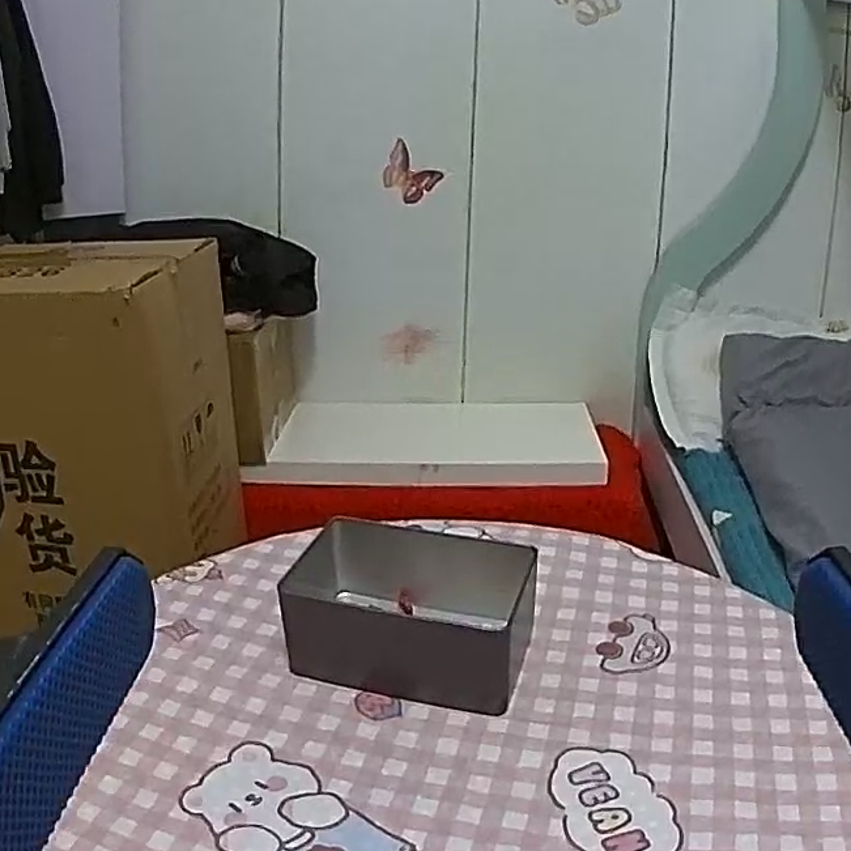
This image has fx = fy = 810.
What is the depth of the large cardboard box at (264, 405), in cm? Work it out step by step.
True size ≈ 24.2 cm
Edges: (258, 323), (268, 451)
Apparent size = √((268 − 258)² + (451 − 323)²) = 128 px
Distance from the camera = focal length × true size ÷ apparent size = 810 × 24.2 ÷ 128 = 153.1 cm
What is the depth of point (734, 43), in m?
1.527
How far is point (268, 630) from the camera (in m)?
0.512
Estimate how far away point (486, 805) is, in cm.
37.1
